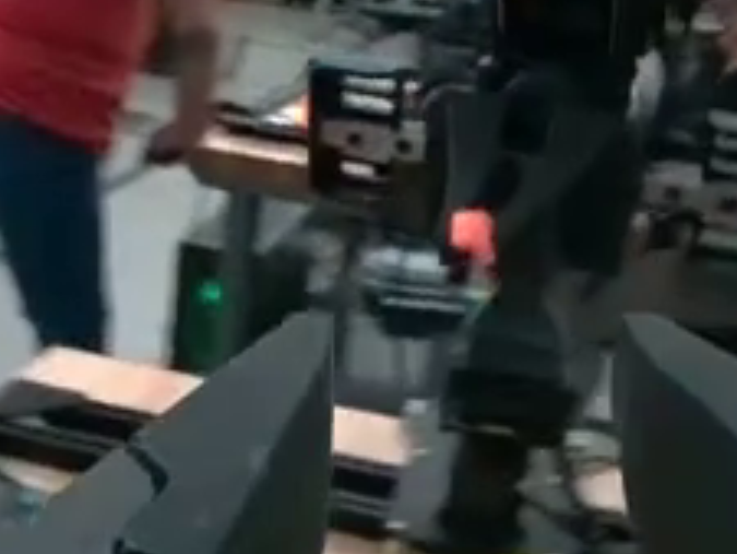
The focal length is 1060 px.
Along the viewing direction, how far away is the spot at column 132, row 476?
About 0.2 feet.
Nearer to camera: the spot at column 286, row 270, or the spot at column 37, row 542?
The spot at column 37, row 542.
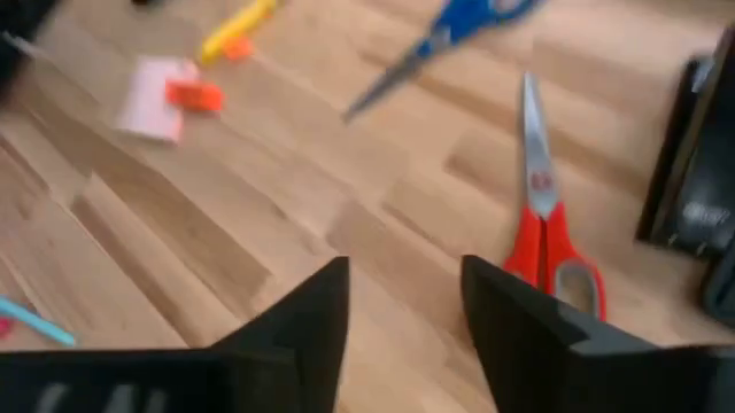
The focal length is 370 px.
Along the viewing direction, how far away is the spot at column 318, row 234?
About 0.9 feet.
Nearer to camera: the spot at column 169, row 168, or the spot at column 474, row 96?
The spot at column 474, row 96.
